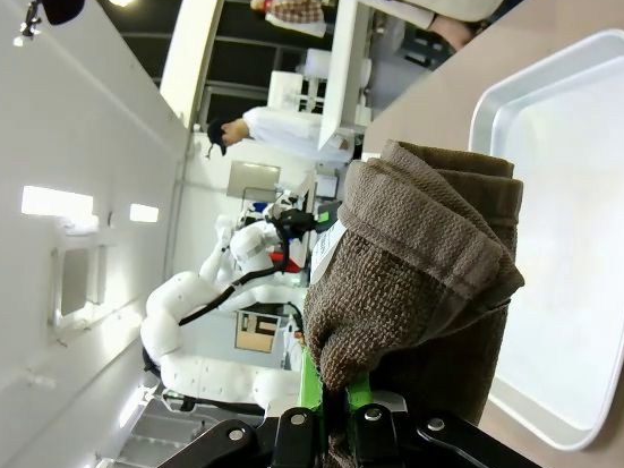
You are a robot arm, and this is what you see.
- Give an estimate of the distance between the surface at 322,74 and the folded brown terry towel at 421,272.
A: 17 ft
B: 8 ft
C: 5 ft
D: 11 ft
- A
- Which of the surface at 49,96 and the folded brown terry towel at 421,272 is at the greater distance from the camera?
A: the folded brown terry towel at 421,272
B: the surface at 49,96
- B
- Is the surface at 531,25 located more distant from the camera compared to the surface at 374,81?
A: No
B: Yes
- A
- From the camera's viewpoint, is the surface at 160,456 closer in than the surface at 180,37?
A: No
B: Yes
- B
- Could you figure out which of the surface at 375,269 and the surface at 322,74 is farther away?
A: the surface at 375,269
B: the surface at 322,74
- B
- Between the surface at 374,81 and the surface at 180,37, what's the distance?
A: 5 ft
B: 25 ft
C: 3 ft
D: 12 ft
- D
